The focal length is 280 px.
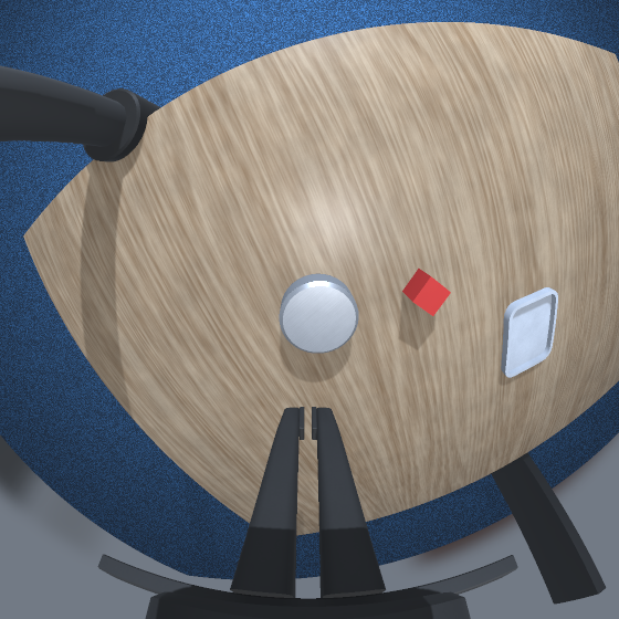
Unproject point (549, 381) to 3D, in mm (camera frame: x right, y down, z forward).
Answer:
(493, 149, 405)

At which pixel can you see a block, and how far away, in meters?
[426, 292], 0.282 meters

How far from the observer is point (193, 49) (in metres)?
0.670

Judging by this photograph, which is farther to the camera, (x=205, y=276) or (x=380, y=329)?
(x=380, y=329)

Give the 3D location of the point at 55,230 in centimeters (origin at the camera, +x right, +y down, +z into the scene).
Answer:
(-35.4, -11.0, 26.2)

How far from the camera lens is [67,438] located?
1489 millimetres

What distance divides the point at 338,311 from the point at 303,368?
109mm

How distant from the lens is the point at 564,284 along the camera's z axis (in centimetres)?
32.2

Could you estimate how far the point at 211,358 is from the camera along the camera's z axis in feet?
1.132

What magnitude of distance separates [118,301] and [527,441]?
2.894 feet

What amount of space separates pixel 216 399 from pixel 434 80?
50.5 centimetres

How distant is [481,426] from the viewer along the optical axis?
0.431 metres

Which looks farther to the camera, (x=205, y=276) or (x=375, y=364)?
(x=375, y=364)

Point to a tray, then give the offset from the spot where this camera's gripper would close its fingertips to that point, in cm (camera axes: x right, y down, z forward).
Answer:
(528,331), offset (35.3, -1.4, 22.4)

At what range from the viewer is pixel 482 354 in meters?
0.362

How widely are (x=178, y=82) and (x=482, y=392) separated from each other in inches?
52.35

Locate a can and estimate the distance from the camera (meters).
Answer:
(318, 314), 0.287 meters

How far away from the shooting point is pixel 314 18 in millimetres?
642

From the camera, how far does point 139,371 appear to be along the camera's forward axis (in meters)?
0.352
